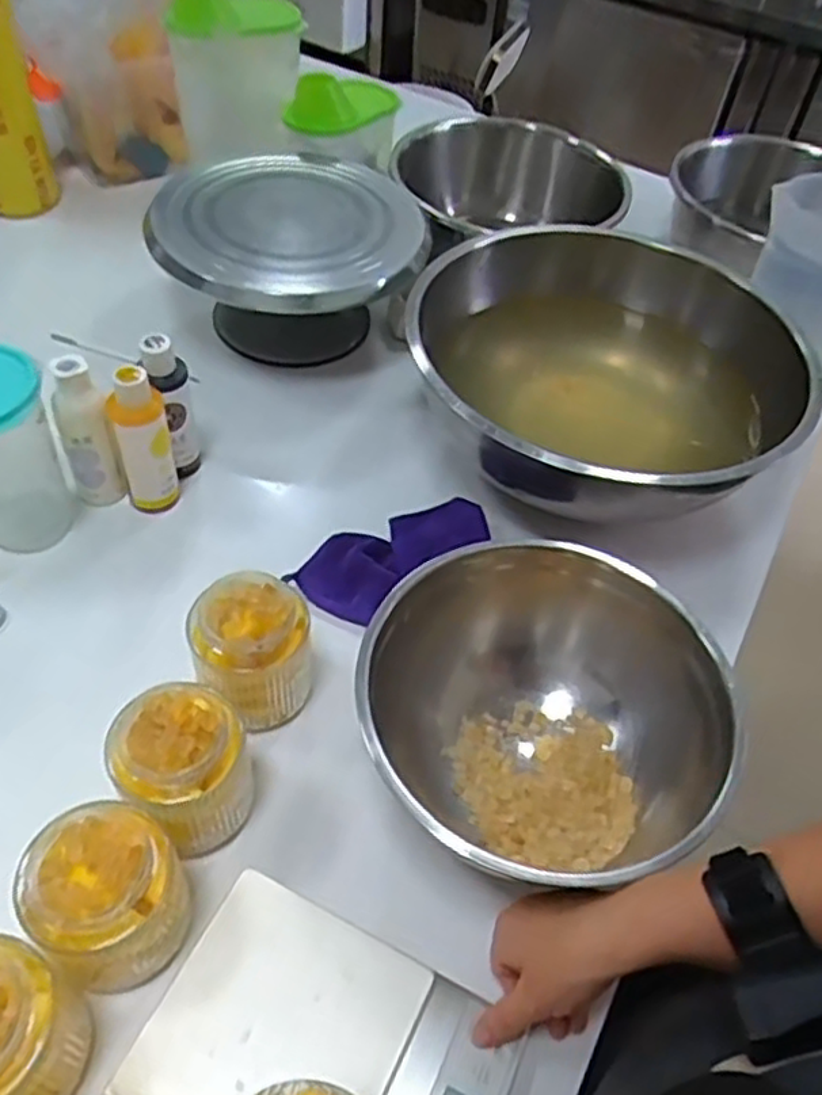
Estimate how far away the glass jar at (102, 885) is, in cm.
48.6
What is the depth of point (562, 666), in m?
0.529
